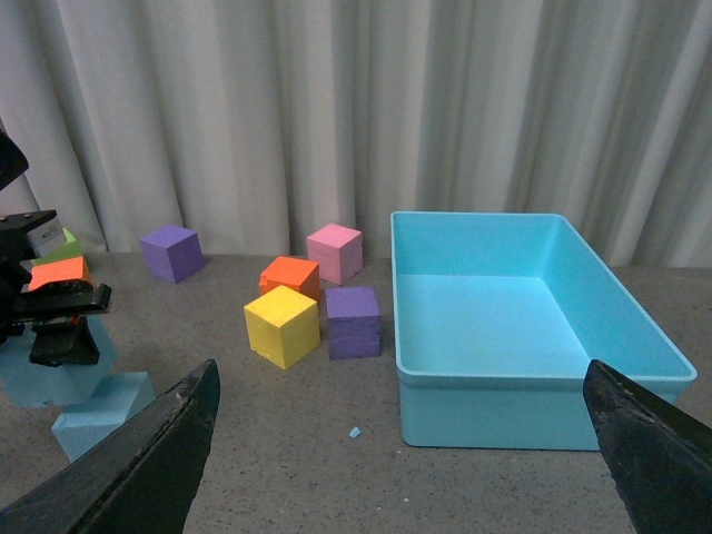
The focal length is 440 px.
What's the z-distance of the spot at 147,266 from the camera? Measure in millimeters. Roughly 684 mm from the viewpoint.
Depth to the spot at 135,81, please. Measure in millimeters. The camera is 591 mm from the spot at 135,81.
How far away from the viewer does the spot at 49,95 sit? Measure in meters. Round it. 0.62 m from the camera.
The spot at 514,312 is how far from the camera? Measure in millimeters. Maybe 586 mm.
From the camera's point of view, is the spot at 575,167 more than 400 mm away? yes
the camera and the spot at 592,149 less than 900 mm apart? yes
